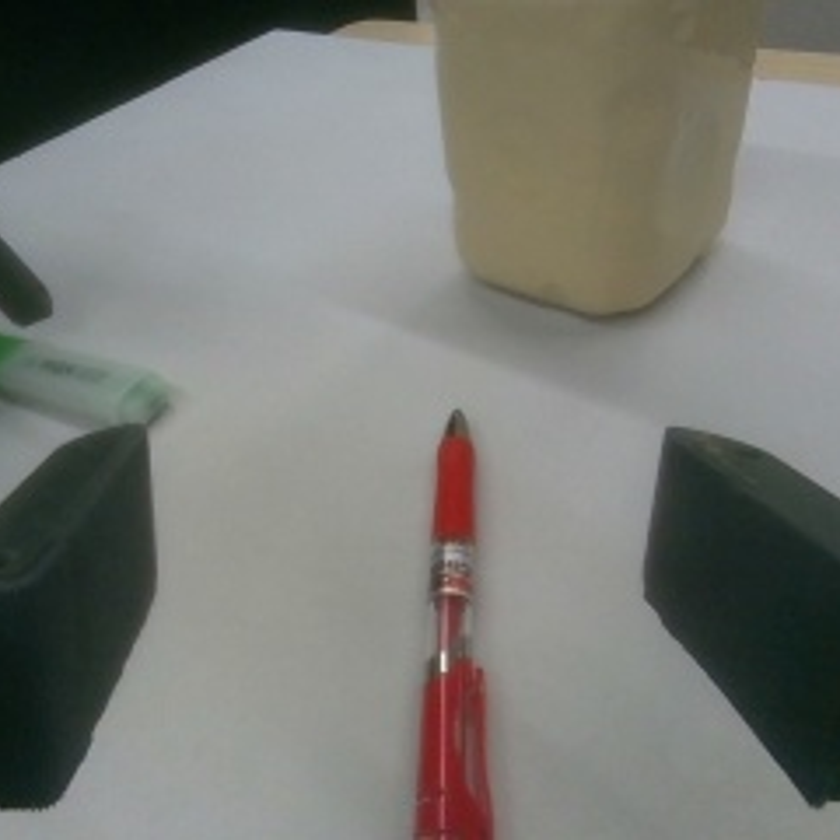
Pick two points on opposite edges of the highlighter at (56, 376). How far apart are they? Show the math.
True size ≈ 2.5 cm
Edges: (47, 413), (63, 352)
Size in pixels = √((63 - 47)² + (413 - 352)²) = 63 px
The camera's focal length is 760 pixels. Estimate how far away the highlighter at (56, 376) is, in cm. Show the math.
Distance from the camera = focal length × true size / size in pixels = 760 × 2.5 / 63 = 30.2 cm
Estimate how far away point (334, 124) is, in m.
0.461
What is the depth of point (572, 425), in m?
0.242
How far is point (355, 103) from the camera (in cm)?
47.9
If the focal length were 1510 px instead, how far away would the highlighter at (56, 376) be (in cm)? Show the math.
Distance from the camera = focal length × true size / size in pixels = 1510 × 2.5 / 63 = 59.9 cm
